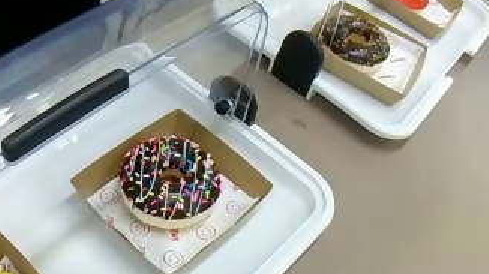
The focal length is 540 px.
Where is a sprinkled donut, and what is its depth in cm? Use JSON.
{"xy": [168, 174], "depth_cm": 49.0}
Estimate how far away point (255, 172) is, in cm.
51.4
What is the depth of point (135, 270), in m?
0.474
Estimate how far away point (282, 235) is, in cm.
50.5
